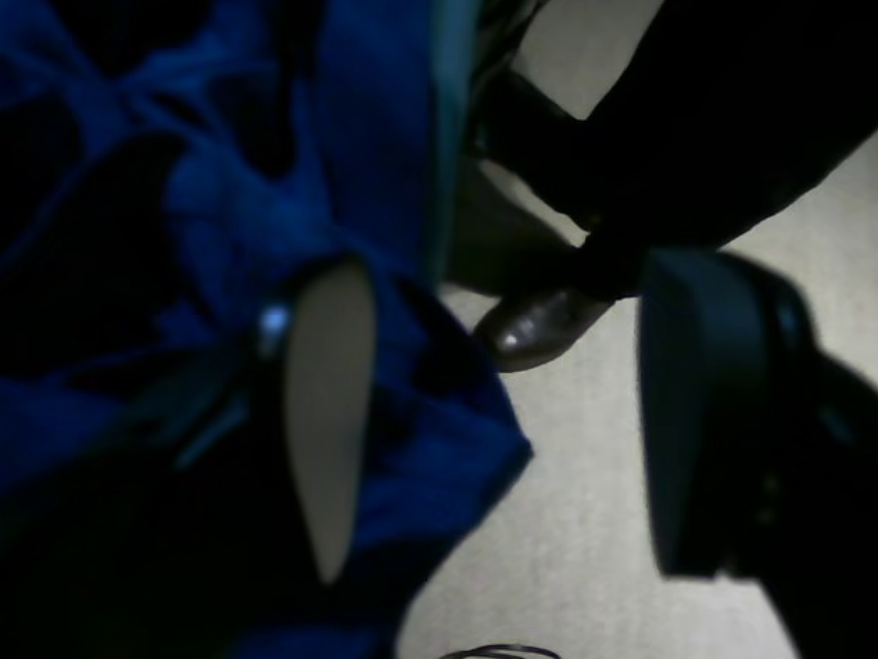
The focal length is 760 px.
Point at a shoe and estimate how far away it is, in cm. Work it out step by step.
Pixel: (537, 319)
Opposite edges: (525, 295), (565, 352)
Size in the image = sqrt((565 - 525)^2 + (352 - 295)^2) = 70 px
True size ≈ 9.0 cm
Distance from the camera = focal length * true size / size in the image = 760 * 9.0 / 70 = 97.7 cm
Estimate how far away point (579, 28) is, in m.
1.223
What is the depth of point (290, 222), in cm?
17.8
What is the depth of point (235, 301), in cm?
16.5
